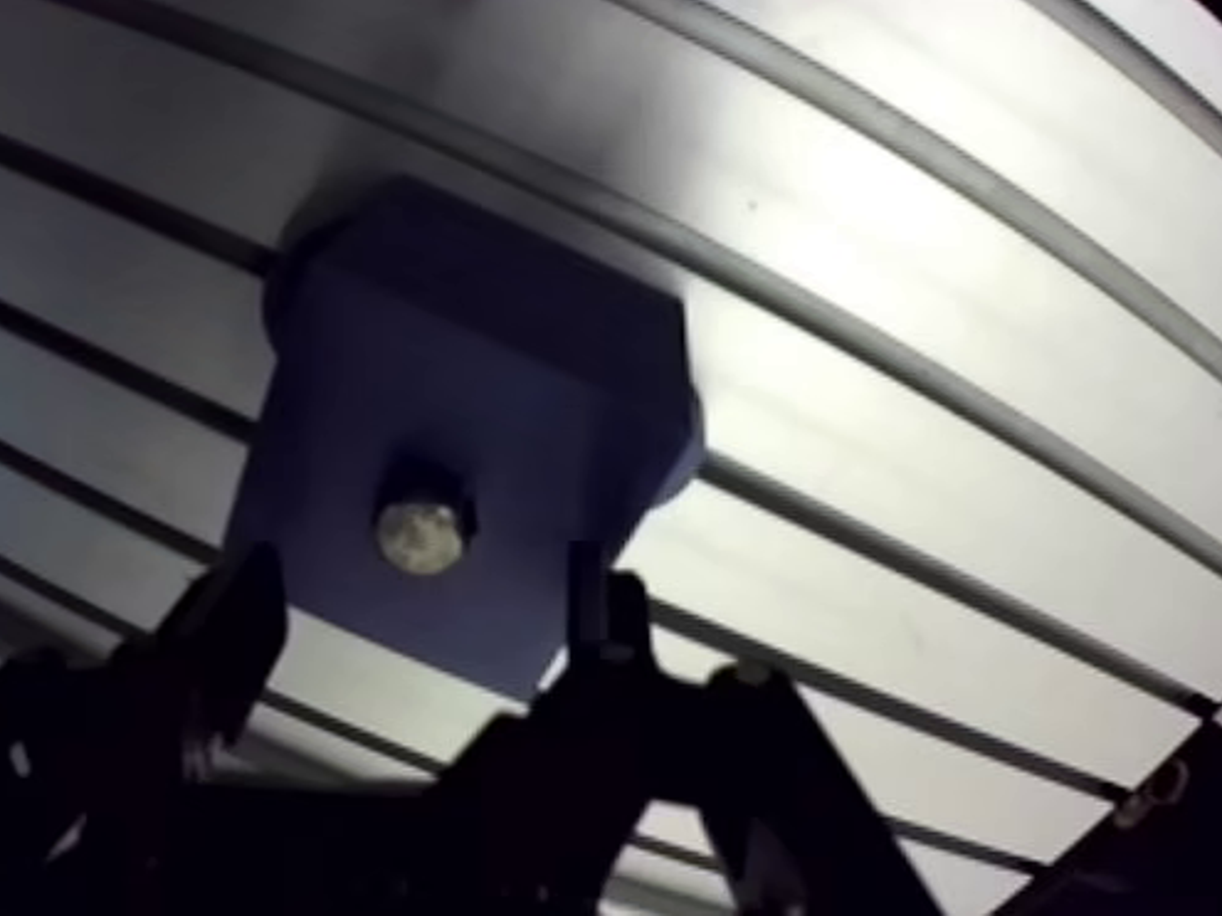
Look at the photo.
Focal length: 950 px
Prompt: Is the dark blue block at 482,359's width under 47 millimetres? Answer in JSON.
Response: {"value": false}

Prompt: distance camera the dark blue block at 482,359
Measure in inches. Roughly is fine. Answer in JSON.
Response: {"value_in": 6}

